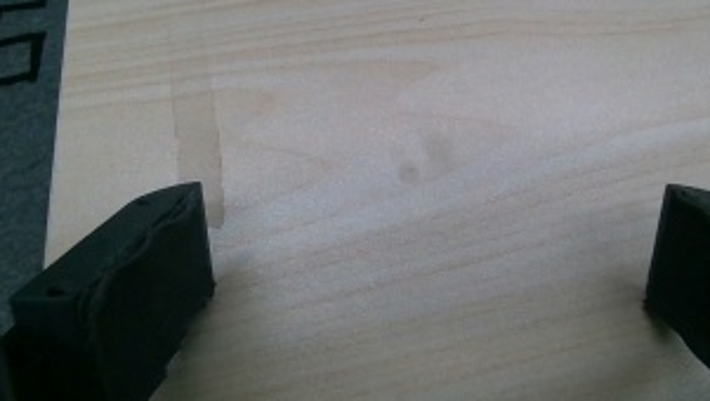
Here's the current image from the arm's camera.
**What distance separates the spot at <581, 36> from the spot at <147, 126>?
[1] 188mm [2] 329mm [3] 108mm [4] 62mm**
[3]

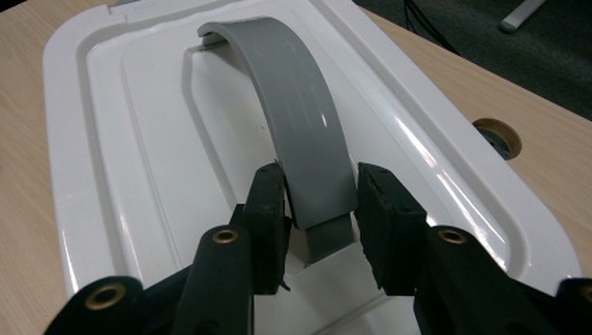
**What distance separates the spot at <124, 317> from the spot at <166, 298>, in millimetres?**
10mm

